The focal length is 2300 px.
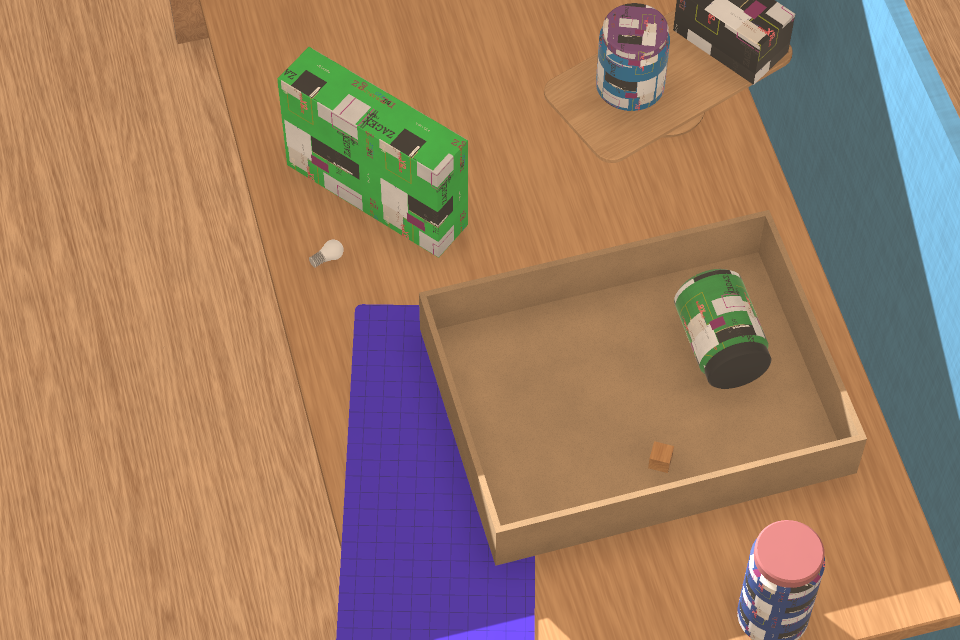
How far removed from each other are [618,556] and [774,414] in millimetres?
241

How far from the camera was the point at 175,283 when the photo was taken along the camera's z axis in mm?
3288

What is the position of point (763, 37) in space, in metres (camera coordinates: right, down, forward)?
(0.319, -0.318, 2.586)

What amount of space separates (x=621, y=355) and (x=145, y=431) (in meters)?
0.895

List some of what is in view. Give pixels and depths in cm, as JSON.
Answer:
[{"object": "jar", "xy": [781, 581], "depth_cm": 221.5}]

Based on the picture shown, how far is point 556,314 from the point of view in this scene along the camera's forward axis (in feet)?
8.353

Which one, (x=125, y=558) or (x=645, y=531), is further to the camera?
(x=125, y=558)

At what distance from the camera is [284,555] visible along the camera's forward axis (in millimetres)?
3059

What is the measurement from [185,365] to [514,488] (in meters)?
0.911

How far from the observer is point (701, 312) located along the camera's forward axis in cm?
246.6

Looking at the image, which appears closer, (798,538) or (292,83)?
(798,538)

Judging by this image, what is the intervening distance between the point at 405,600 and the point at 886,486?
0.526 metres

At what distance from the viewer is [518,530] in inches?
91.78

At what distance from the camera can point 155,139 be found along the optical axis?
3.423 metres

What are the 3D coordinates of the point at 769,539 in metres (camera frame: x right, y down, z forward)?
(0.282, 0.214, 2.237)

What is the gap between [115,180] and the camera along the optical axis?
3.383 m

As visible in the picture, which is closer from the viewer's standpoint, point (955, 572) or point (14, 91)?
point (955, 572)

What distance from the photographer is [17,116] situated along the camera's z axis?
11.302ft
